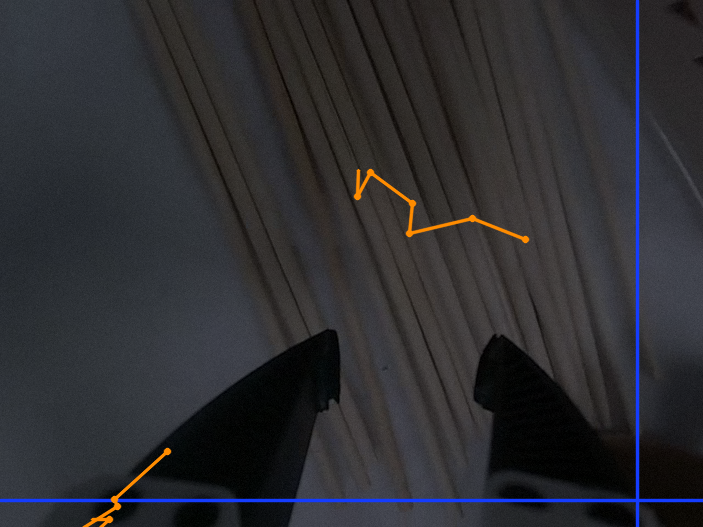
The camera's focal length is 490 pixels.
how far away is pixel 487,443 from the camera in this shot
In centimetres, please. around 18.8 centimeters
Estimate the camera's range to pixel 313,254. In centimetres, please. around 16.9 centimeters
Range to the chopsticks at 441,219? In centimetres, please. around 17.0 centimeters
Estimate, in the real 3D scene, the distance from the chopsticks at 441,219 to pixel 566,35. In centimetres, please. around 7.1 centimeters
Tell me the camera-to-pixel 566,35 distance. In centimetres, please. around 16.1 centimeters
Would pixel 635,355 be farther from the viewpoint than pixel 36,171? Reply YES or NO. YES
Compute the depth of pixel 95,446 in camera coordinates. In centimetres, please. around 17.5 centimeters
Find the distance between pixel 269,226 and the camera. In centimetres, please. around 16.5 centimeters
